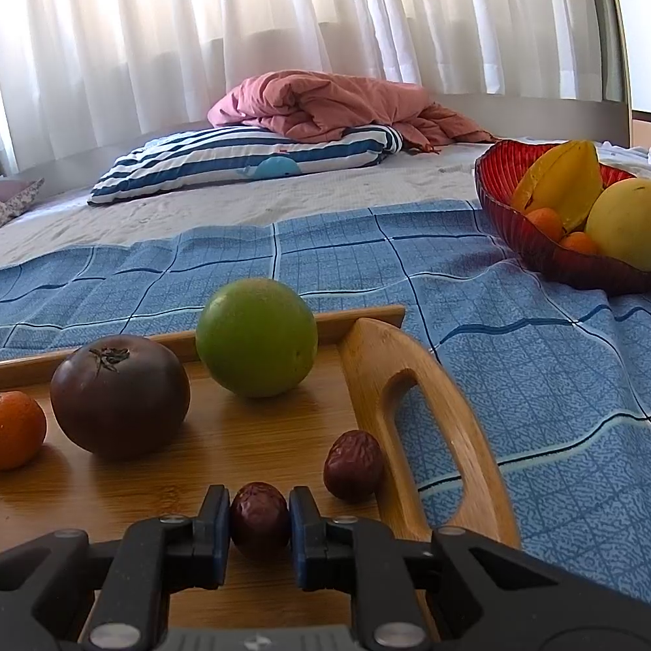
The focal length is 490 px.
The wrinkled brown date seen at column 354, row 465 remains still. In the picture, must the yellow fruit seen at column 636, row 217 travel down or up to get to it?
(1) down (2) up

1

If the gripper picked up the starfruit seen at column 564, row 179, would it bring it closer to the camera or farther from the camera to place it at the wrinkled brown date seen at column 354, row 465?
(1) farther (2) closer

2

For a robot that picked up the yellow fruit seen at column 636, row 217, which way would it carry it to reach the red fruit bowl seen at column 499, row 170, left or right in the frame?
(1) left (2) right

1

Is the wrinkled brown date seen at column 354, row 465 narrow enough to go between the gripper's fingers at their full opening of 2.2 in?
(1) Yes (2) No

1

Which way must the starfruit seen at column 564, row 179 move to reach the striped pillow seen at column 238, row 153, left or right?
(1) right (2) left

2

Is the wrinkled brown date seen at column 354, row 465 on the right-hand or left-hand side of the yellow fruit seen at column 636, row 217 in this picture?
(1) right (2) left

2

